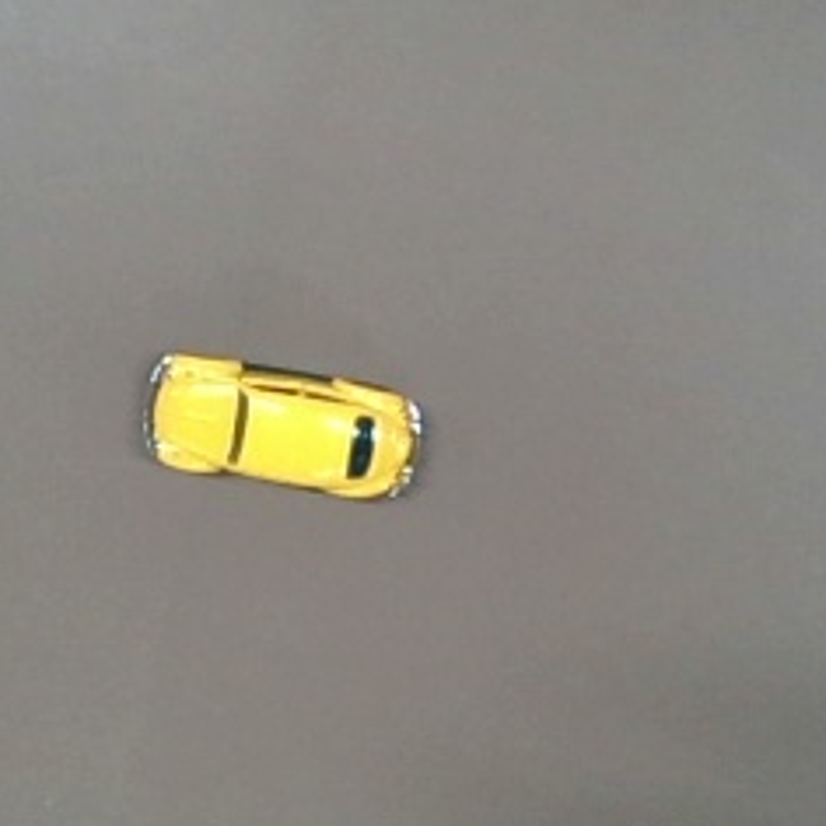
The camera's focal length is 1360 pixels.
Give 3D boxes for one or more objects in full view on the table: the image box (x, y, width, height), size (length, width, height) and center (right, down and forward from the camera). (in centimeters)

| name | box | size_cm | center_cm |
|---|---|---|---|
| yellow toy car | [147, 354, 273, 146] | [11.0, 4.5, 3.5] | [-5.2, 0.5, 55.2] |

